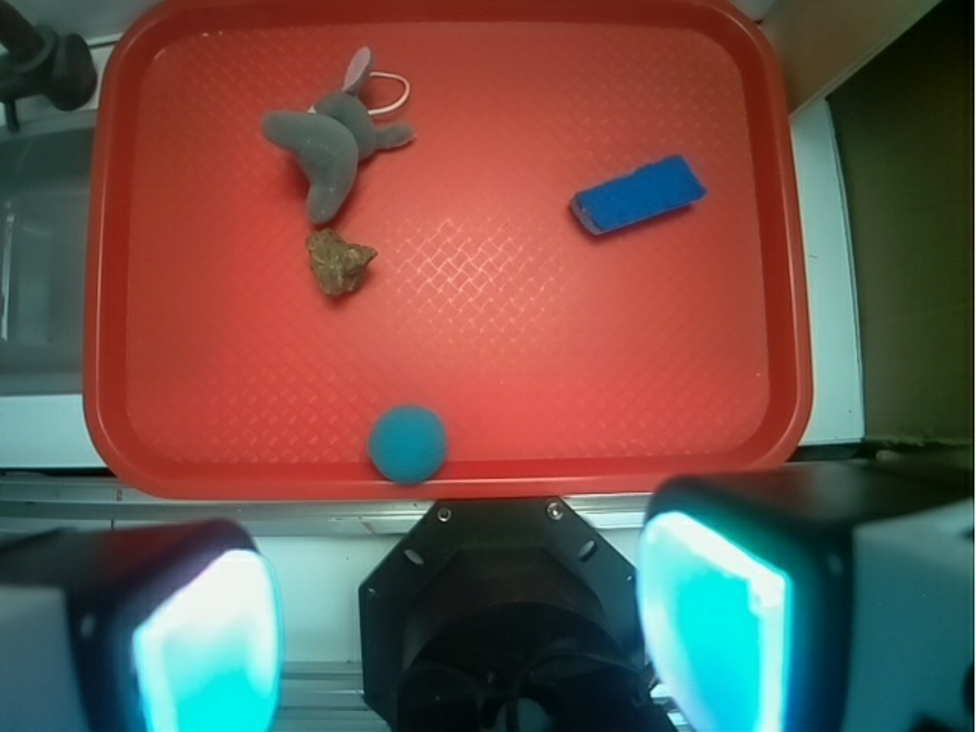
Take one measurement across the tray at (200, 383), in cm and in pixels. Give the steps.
True size: about 41.4 cm
Opposite edges: (87, 249), (799, 249)
Apparent size = 799 - 87 = 712 px
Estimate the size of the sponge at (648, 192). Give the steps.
True size: about 7.4 cm
Opposite edges: (576, 219), (695, 175)
Apparent size = sqrt((695 - 576)^2 + (219 - 175)^2) = 127 px
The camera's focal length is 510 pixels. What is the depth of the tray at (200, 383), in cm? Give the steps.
Depth = focal length * true size / apparent size = 510 * 41.4 / 712 = 29.7 cm
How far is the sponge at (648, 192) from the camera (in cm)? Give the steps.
Depth = focal length * true size / apparent size = 510 * 7.4 / 127 = 29.7 cm
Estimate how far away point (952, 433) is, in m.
0.248
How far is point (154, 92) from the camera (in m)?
0.294
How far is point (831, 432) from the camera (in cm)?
30.1
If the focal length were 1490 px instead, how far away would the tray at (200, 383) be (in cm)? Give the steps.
Depth = focal length * true size / apparent size = 1490 * 41.4 / 712 = 86.6 cm
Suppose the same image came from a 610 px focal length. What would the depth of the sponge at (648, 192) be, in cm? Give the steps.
Depth = focal length * true size / apparent size = 610 * 7.4 / 127 = 35.5 cm
